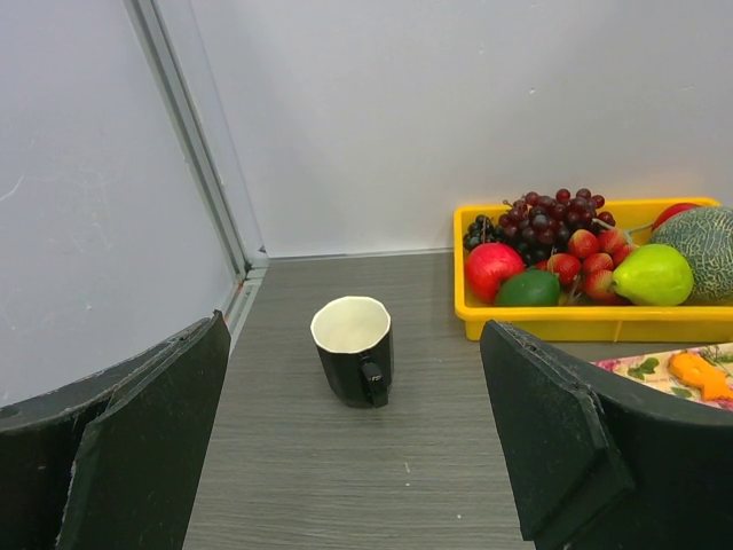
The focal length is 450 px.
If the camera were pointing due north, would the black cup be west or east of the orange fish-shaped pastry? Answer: west
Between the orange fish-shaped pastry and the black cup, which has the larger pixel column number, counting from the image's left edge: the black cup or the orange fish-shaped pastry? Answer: the orange fish-shaped pastry
